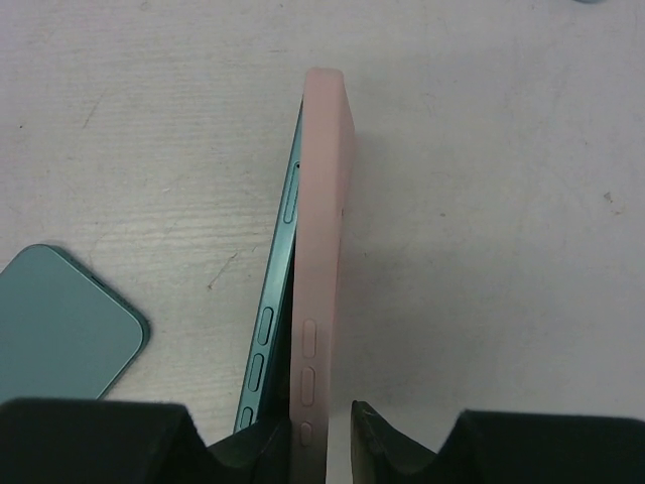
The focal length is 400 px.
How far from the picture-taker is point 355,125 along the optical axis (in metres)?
0.190

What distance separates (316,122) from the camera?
11.3 centimetres

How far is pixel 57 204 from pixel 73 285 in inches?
1.54

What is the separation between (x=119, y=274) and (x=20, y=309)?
4.0 cm

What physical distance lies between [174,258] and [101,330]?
4.2 cm

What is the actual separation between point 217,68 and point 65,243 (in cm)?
10.6

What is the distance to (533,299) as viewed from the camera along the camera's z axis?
0.187m

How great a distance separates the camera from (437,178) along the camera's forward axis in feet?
0.622

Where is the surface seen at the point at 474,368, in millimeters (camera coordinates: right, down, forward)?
(71, 59, 182)

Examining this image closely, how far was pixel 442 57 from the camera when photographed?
0.196 metres

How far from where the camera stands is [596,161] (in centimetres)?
19.6

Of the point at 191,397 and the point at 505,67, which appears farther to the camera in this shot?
the point at 505,67

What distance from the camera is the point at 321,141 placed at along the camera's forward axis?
11.3 cm

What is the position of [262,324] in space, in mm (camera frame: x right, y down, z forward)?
(-18, 25, 120)

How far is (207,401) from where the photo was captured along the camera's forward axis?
172 mm
